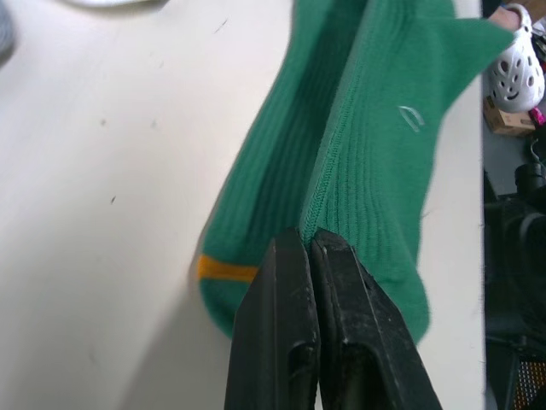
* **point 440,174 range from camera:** 18.6 centimeters.
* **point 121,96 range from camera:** 13.3 centimeters.
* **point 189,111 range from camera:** 14.3 centimeters.
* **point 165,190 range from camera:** 12.6 centimeters.
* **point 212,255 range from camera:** 12.0 centimeters.
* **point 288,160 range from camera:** 13.8 centimeters.
